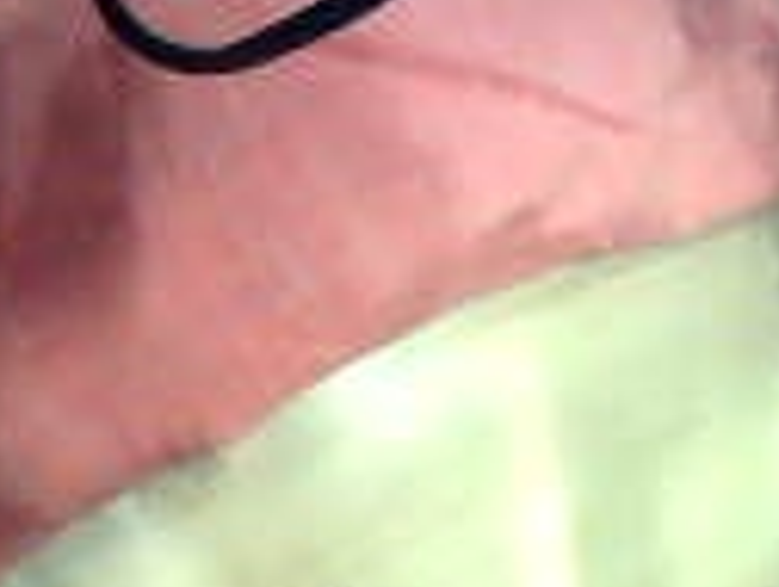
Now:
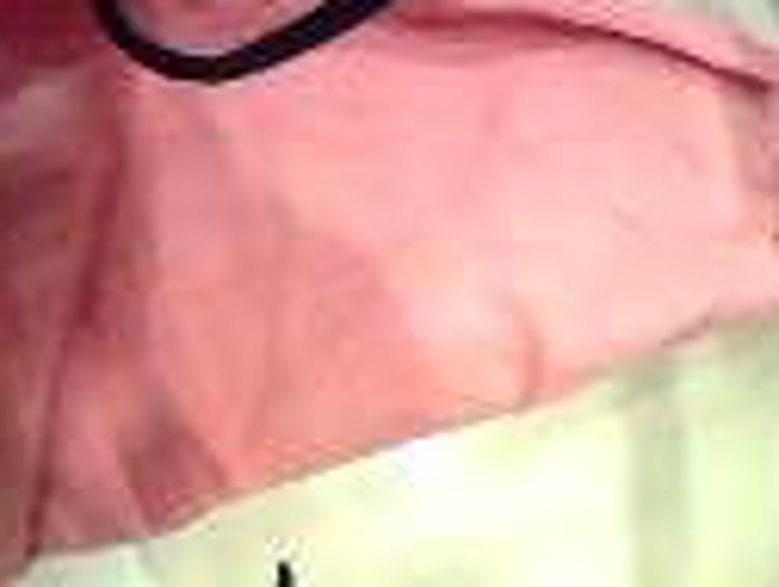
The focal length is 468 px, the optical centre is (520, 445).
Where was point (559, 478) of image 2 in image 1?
[507, 525]
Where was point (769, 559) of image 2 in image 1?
[759, 563]
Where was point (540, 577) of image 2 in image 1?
out of view
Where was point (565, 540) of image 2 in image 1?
out of view
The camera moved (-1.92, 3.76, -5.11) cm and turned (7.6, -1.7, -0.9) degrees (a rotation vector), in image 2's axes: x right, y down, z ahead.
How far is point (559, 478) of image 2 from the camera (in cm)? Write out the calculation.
Match in image 1: (507, 525)
Lens distortion: small
Without the rotation = (507, 525) rotated by (-7.6, 1.7, 0.9) degrees = (519, 591)
Disparity in y = 591 − 478 = 113 px
Pixels from centre = 591 − 445 = 146 px
Depth = (focal length × move down − pixels from centre × move ahead) ÷ disparity = (468 × 3.76 − 146 × (-5.11)) ÷ 113 = (1759.68 − (-746.06)) ÷ 113 = 2505.74 ÷ 113 = 22.2 cm
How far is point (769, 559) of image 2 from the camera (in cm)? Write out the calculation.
Match in image 1: (759, 563)
Lens distortion: too large to triangulate
Depth by eye ≈ 34.5 cm
